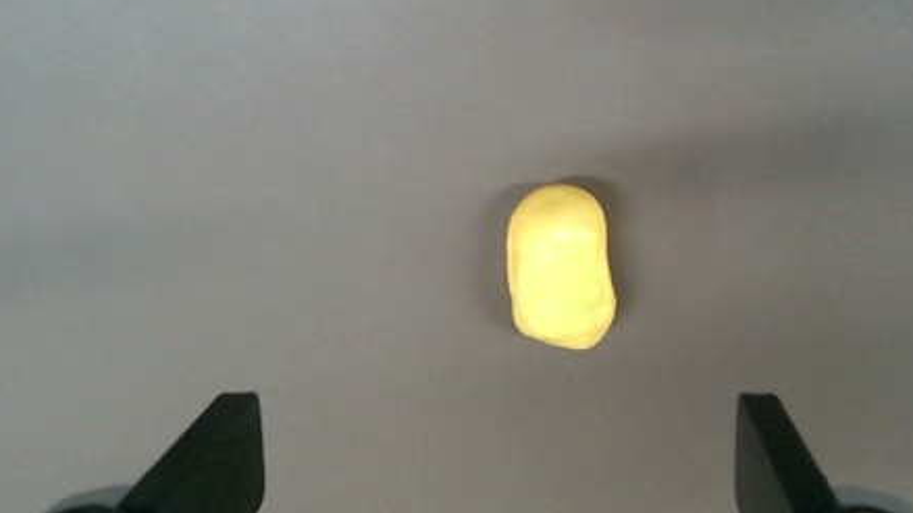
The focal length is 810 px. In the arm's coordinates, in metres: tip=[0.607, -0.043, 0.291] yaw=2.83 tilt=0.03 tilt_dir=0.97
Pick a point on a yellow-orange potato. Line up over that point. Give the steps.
Yellow-orange potato: pixel (562, 264)
Going straight down, the gripper lands at: (536, 202)
Error right in the image ≈ 0.013 m
Error up in the image ≈ -0.030 m
Image right, in the arm's axes = (cos(yaw), sin(yaw)) = (cos(2.83), sin(2.83)) = (-0.952, 0.307)
Image up, in the arm's axes = (-sin(yaw), cos(yaw)) = (-0.307, -0.952)
Move = error right · image right + error up · image up = 0.013 · (-0.952, 0.307) + (-0.030) · (-0.307, -0.952) = (-0.003, 0.033) m
Target = tip + move = (0.607, -0.043) + (-0.003, 0.033) = (0.604, -0.010) m
Distance to move = √((-0.003)² + 0.033²) = 0.033 m
Lined up before moving (within 0.02 m)? 0.033 ≥ 0.02, so no
